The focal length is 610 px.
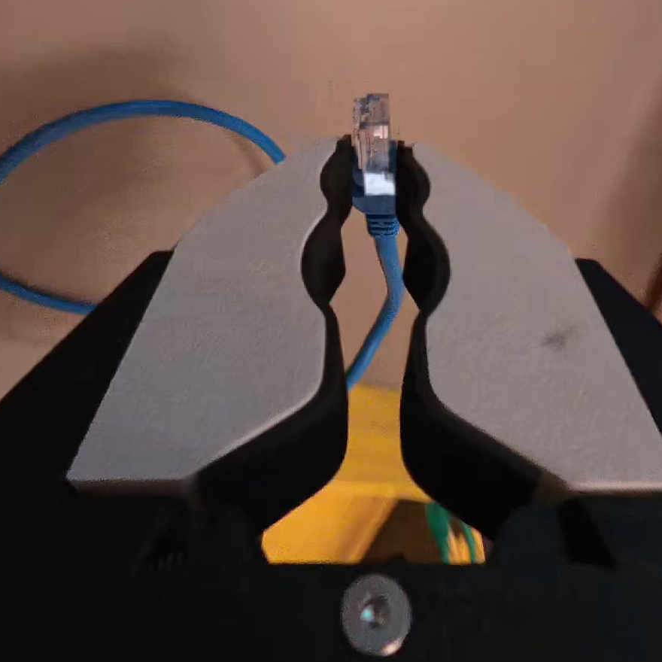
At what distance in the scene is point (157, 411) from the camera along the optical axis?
0.076m

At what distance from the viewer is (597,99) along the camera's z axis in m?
0.343

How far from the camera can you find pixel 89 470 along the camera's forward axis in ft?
0.236

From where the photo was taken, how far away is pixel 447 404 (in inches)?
2.94

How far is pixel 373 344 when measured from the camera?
0.370m

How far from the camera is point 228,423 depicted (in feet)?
0.246

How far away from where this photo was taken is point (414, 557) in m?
0.481

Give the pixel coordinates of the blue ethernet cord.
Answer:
(376, 173)
